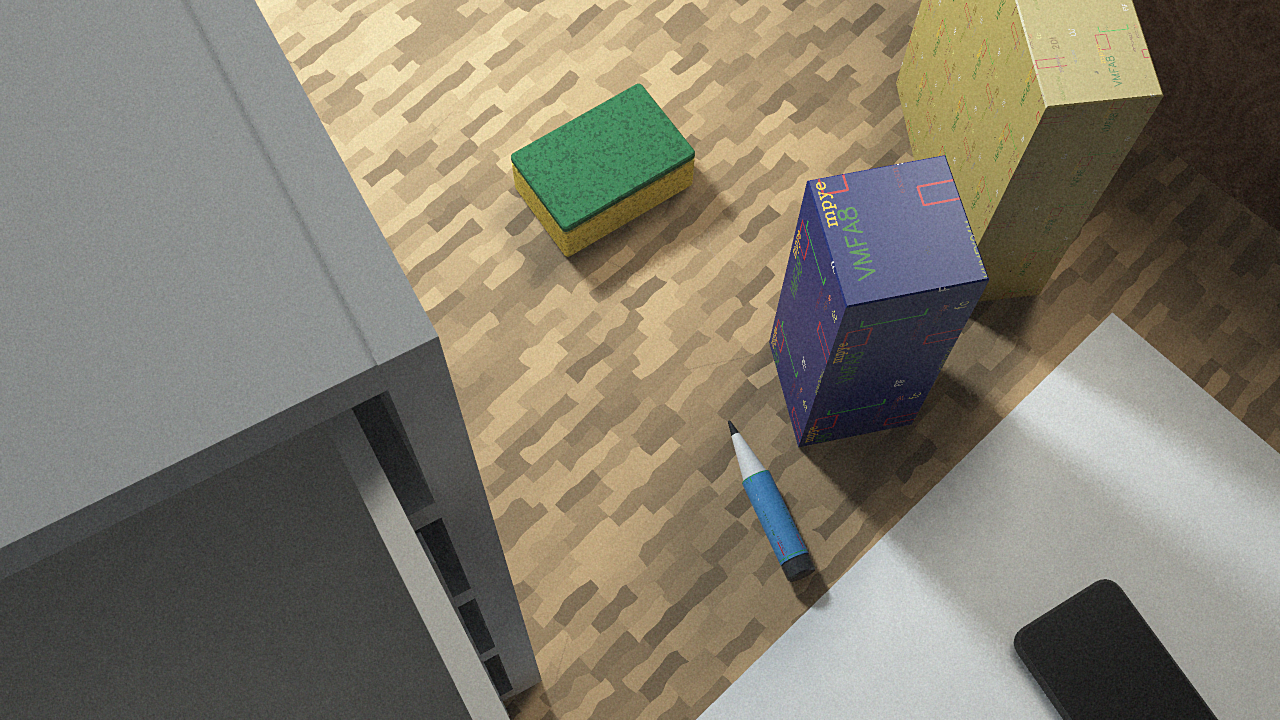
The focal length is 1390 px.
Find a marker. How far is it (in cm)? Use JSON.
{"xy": [772, 512], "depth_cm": 79.3}
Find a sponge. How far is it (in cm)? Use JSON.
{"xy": [603, 169], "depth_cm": 85.6}
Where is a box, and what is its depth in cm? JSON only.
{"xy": [1027, 118], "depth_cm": 69.0}
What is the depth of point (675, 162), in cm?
85.8
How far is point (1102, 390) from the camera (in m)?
0.841
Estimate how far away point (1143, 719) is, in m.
0.756
